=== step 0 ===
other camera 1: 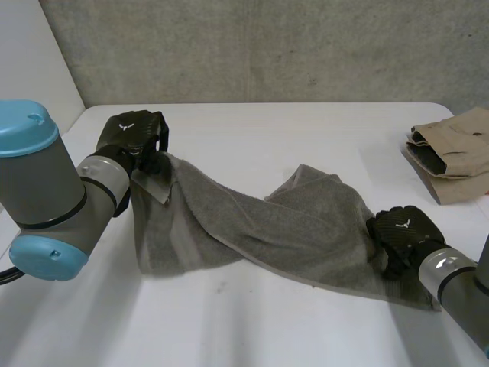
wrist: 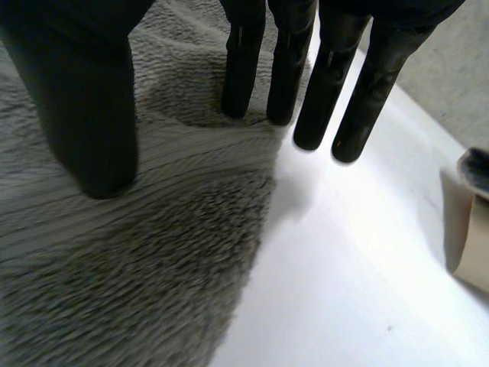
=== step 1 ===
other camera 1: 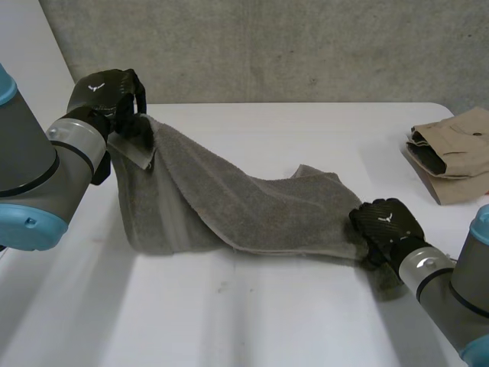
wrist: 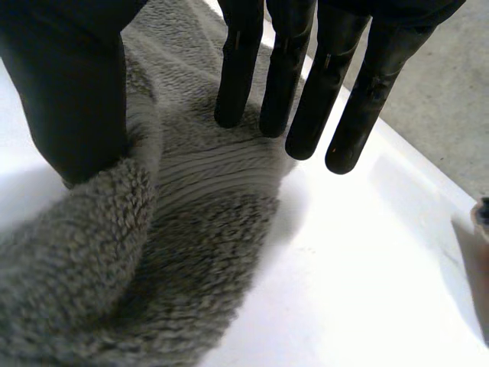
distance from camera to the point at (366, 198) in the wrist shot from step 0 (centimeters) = 23.5
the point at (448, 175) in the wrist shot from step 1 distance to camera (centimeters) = 59.1
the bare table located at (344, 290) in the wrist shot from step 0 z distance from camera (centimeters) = 16.2
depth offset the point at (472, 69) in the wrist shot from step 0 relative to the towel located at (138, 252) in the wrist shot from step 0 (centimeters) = 42.7
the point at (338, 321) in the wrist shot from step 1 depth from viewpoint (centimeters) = 14.5
